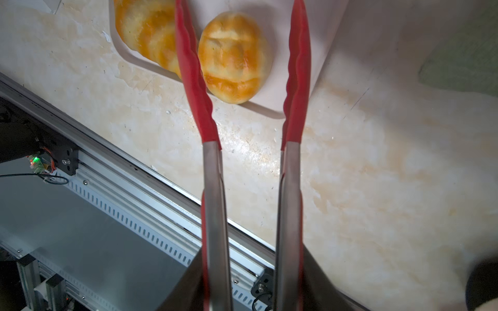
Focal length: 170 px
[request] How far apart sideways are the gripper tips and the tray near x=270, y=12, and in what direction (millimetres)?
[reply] 19 millimetres right.
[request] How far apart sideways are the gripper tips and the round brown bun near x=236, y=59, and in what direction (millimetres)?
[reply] 15 millimetres left.
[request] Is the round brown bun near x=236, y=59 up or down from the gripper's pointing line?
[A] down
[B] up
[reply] [B]
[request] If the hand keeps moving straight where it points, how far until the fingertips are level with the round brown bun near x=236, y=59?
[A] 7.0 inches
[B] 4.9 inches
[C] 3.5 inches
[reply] [B]
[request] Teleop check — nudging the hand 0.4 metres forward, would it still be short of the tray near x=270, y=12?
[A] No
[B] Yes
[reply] [A]
